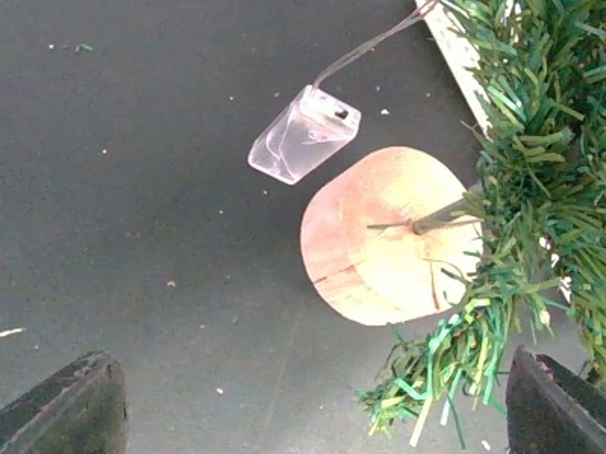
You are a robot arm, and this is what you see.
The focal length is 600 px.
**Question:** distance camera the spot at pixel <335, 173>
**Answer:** 37.3 cm

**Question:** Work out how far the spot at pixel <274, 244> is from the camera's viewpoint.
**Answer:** 34.2 cm

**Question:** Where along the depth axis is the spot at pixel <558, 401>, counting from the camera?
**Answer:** 7.6 cm

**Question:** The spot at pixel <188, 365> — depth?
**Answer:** 30.4 cm

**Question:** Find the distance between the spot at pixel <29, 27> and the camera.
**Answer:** 31.4 cm

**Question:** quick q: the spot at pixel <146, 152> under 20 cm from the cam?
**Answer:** no

